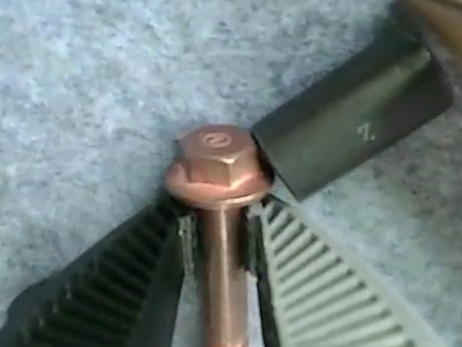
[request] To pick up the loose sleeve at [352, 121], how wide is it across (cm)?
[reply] 1.7 centimetres
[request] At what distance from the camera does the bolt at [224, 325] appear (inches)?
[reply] 4.6 inches
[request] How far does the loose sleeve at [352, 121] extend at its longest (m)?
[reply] 0.035 metres
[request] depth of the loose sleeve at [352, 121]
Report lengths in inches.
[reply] 4.1 inches
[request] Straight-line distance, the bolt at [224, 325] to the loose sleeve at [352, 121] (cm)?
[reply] 4.9 centimetres
